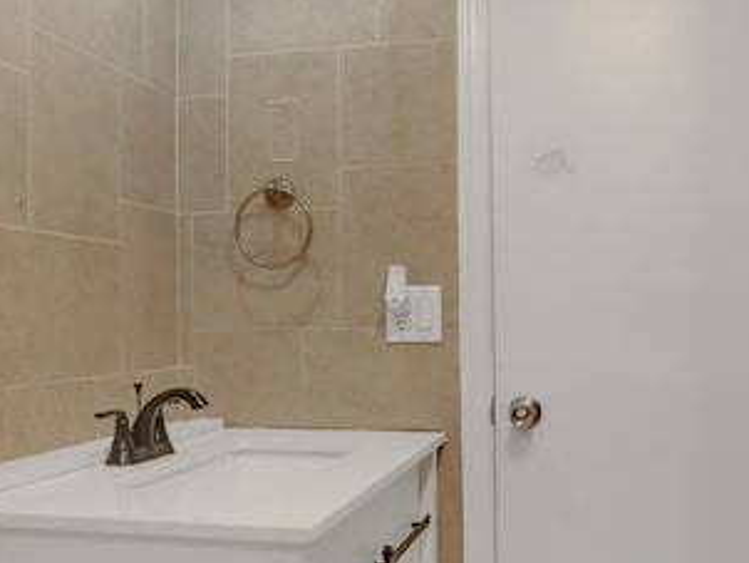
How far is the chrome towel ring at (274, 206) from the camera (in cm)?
174.3
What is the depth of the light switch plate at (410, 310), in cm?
169.7
